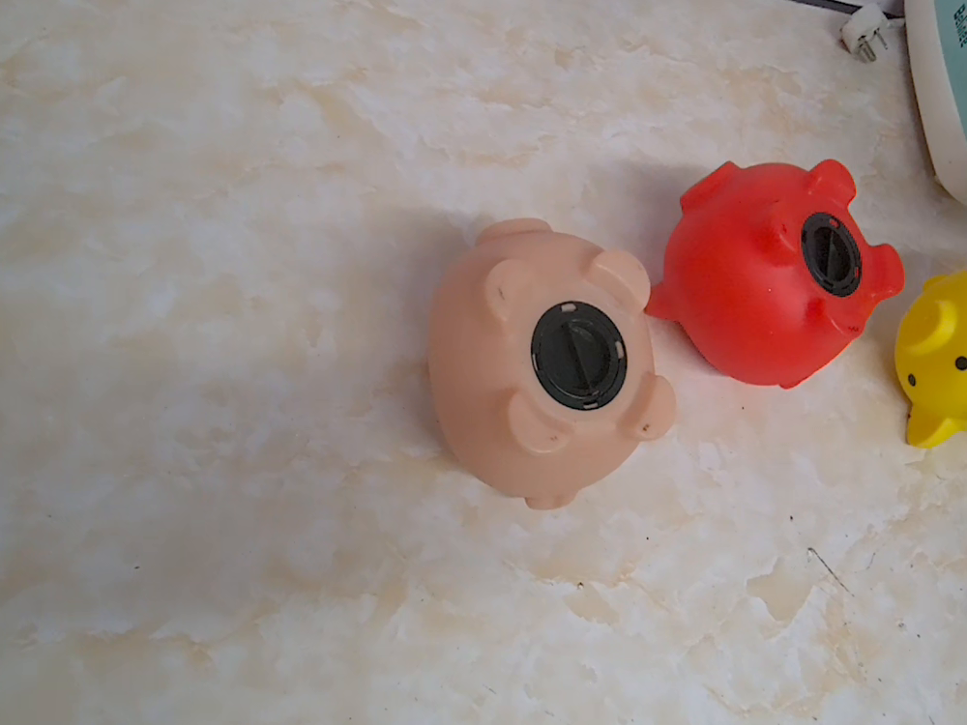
In standard image coordinates, is the x value of the red pig less than half the image width?
A) no
B) yes
=> A
Would the red pig mostly fit inside a crop of the image's left half?
A) no
B) yes
=> A
